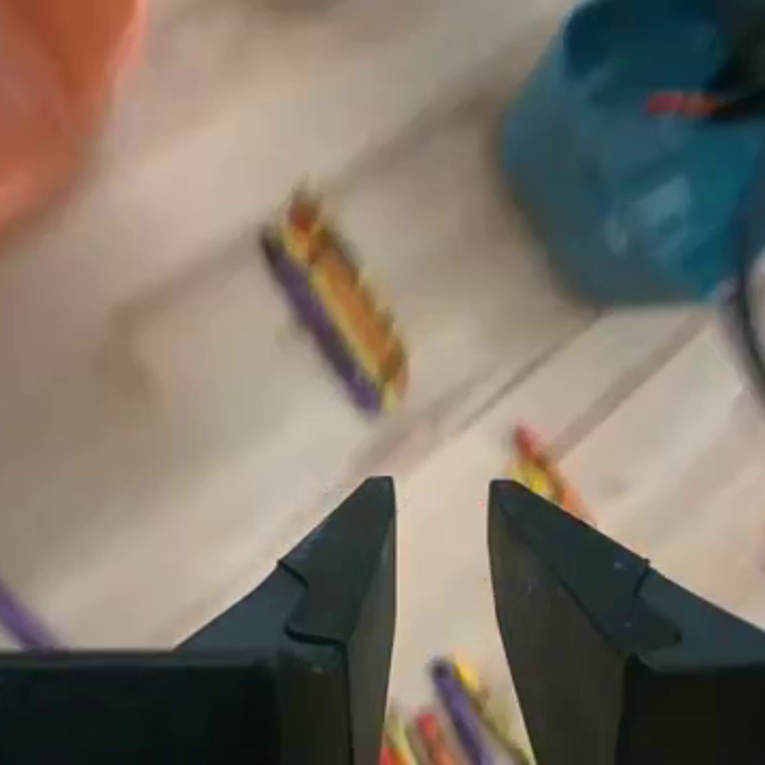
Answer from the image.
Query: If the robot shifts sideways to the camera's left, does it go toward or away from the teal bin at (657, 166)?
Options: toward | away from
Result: away from
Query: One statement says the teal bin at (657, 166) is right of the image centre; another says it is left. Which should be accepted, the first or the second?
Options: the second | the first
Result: the first
